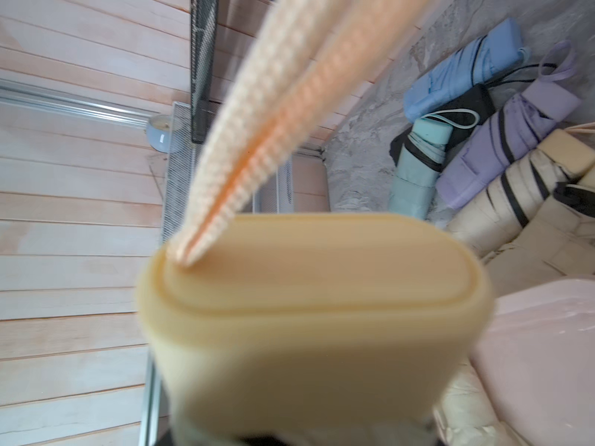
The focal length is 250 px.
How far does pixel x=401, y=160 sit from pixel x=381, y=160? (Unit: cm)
14.2 cm

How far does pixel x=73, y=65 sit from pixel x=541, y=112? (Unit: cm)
82.1 cm

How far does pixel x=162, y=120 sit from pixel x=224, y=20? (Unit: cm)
25.6 cm

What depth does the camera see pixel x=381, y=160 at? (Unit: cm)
55.6 cm

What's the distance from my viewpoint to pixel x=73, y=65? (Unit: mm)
539 mm

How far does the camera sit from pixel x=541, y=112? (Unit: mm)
262 mm

